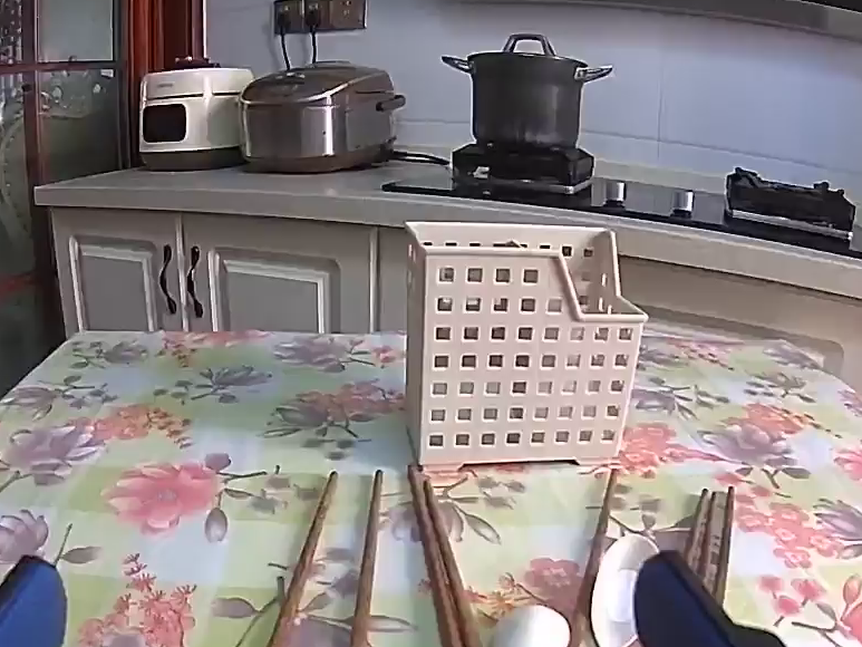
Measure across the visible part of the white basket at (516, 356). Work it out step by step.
Real span ≈ 16.4 cm
Opposite edges: (524, 462), (528, 226)
Apparent span = sqrt((528 - 524)^2 + (462 - 226)^2) = 236 px
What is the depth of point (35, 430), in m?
0.495
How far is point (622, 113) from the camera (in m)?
1.285
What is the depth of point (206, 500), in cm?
41.3
